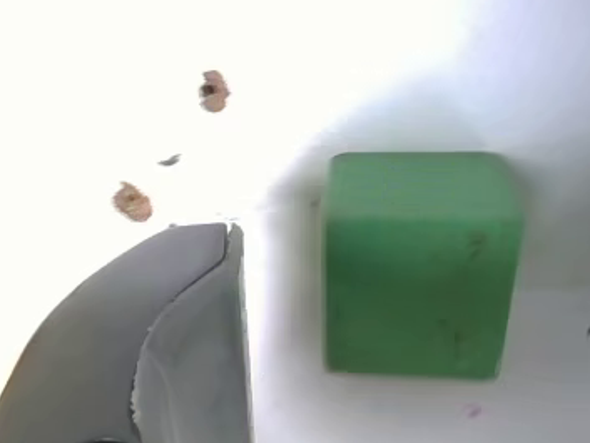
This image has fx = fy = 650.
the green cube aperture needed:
39 millimeters
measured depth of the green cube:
133 millimeters
